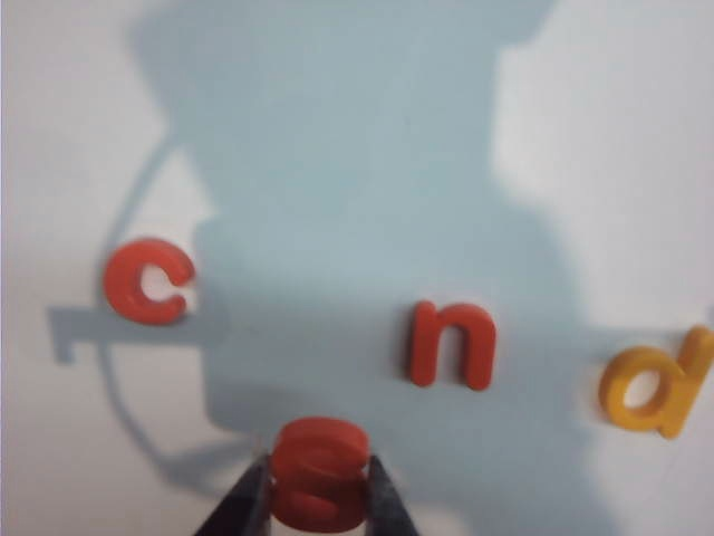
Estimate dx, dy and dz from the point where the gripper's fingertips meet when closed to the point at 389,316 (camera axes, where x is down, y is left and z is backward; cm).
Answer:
(-2.3, -1.6, -4.4)

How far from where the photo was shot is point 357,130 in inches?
4.98

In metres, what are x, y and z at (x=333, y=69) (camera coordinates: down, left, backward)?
(-0.048, 0.007, -0.123)

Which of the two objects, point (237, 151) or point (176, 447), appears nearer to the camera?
point (237, 151)

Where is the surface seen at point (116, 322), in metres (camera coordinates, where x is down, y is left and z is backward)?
(0.016, 0.071, -0.146)

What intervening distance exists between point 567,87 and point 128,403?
0.489ft

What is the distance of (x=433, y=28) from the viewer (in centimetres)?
11.9

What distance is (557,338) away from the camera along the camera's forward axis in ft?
0.454

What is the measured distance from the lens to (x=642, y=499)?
0.497 feet

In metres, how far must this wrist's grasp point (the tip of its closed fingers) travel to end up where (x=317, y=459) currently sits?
0.001

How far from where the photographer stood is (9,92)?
13.0 centimetres

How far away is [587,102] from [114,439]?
6.45 inches

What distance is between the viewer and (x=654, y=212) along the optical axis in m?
0.127

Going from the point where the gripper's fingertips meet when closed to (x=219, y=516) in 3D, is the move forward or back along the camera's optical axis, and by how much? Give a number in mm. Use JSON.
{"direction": "back", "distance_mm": 18}

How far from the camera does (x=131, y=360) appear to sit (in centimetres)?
14.9

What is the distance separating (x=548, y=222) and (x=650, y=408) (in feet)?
0.196

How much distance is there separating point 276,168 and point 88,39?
55 mm

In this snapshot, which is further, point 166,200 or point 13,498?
point 13,498

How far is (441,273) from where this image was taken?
0.444 feet

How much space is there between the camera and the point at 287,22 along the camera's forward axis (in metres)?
0.121

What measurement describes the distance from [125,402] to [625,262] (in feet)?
0.482

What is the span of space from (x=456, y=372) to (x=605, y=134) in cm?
7.2

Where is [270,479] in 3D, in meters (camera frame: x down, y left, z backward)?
(0.040, 0.018, -0.096)

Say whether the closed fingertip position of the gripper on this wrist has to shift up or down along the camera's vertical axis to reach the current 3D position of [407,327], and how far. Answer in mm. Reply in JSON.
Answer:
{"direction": "up", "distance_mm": 20}

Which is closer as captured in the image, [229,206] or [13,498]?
[229,206]
